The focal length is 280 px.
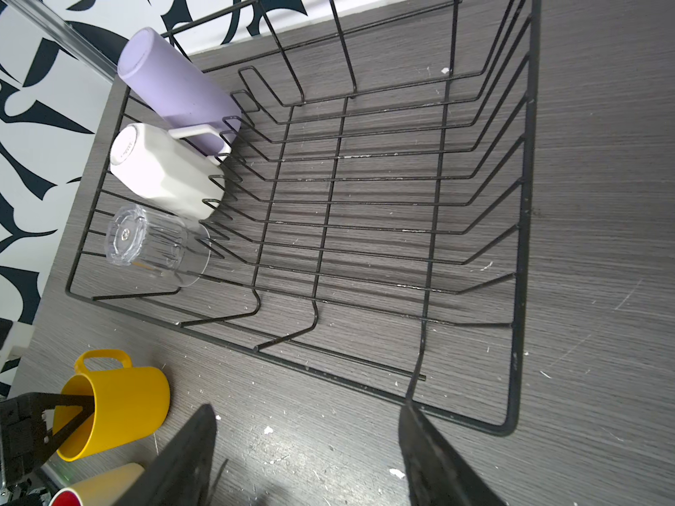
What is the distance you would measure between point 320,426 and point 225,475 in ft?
0.785

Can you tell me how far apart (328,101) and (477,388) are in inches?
13.52

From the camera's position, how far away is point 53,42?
0.525m

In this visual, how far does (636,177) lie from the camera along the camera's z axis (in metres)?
0.252

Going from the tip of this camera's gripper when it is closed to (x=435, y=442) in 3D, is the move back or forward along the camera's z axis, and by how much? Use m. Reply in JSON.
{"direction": "back", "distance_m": 0.018}

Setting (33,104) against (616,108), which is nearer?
(616,108)

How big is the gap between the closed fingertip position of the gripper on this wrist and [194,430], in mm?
39

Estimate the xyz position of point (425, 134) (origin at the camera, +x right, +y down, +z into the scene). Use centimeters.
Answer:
(9.3, -11.9, 31.8)

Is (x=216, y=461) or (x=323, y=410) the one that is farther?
(x=323, y=410)

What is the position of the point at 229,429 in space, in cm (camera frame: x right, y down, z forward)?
(-3.1, 4.6, 7.7)

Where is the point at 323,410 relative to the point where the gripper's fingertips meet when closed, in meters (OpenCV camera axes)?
(-0.007, 0.099, 0.194)

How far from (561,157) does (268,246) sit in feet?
0.994

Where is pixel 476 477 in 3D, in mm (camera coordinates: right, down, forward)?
(31, 48, 67)

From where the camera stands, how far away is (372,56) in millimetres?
367

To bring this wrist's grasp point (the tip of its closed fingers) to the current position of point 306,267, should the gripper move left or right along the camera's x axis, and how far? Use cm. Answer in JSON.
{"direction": "left", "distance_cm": 2.9}

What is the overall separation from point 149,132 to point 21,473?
12.75 inches

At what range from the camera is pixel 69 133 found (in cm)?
56.6

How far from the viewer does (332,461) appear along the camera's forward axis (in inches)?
10.84

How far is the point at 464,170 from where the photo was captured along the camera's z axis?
0.295 meters

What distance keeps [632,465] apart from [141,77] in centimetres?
51.2

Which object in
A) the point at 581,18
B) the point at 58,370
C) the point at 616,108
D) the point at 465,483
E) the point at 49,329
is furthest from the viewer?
the point at 49,329

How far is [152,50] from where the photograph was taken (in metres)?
0.274

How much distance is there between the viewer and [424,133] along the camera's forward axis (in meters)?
0.318

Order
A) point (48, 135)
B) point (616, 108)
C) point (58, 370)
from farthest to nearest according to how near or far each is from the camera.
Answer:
point (48, 135) → point (58, 370) → point (616, 108)

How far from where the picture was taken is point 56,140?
21.53 inches

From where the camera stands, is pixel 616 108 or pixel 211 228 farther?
pixel 211 228

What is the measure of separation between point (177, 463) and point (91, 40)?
824 mm
